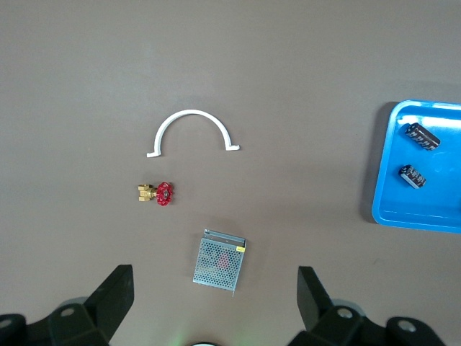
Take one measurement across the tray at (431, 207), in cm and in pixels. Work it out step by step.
True span ≈ 26.4 cm
Edges: (415, 229), (428, 101)
Span in the image = sqrt((428 - 415)^2 + (229 - 101)^2) = 129 px
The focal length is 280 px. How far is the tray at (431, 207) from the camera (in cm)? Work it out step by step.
Depth = focal length * true span / span in the image = 280 * 26.4 / 129 = 57.3 cm
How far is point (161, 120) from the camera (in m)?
0.61
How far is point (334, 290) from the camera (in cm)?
65.8
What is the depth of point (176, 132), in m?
0.61
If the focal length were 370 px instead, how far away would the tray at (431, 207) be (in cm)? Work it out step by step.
Depth = focal length * true span / span in the image = 370 * 26.4 / 129 = 75.7 cm
